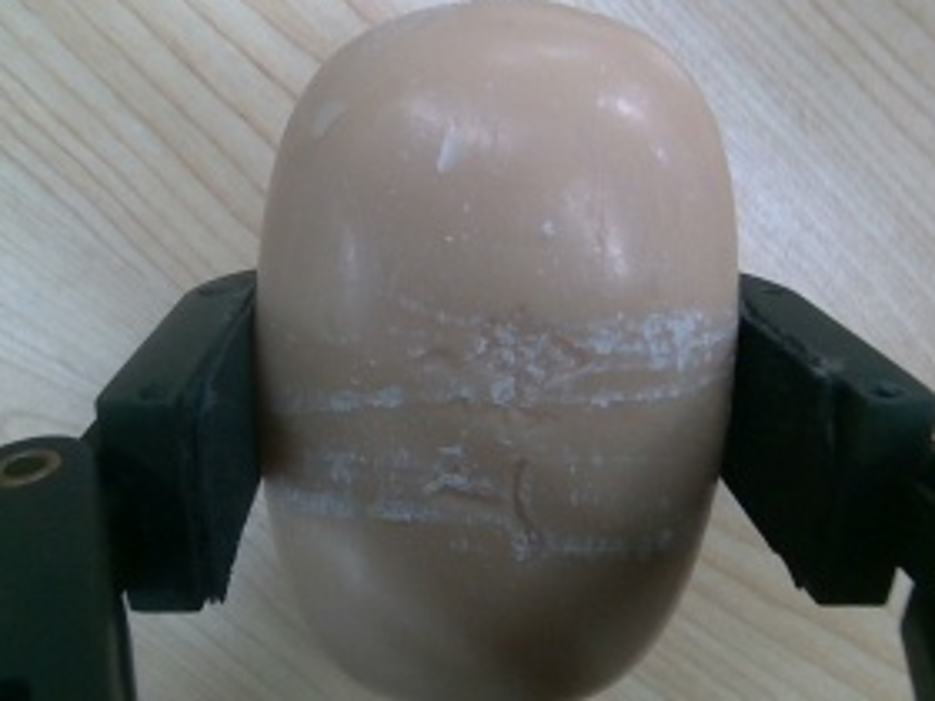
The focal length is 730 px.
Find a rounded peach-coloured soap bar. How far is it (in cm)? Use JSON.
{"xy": [499, 272], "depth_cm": 7.4}
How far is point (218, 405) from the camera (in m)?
0.074
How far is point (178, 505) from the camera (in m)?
0.069
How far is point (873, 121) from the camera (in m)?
0.140
